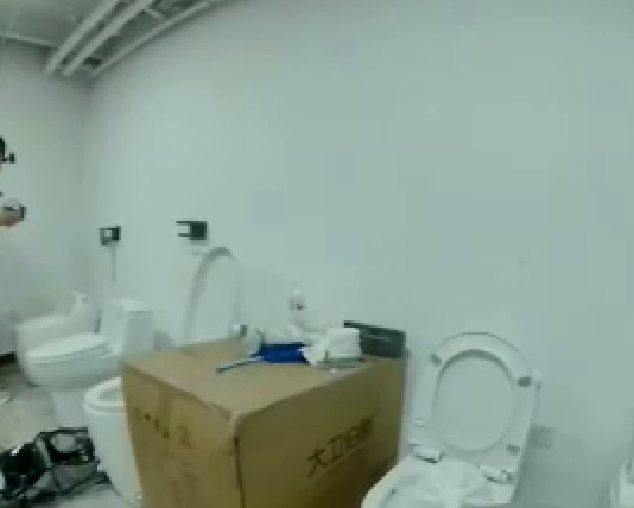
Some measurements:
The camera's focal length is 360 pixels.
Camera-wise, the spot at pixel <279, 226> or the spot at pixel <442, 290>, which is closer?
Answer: spot at pixel <442, 290>
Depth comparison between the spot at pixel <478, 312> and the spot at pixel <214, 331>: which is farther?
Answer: spot at pixel <214, 331>
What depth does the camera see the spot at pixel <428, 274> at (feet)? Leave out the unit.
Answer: 4.3
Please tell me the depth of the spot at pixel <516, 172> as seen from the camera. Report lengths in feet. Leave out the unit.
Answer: 3.8
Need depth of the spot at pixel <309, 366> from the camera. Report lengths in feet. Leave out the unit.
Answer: 3.7
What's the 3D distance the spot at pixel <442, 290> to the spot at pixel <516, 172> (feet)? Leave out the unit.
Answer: 1.7
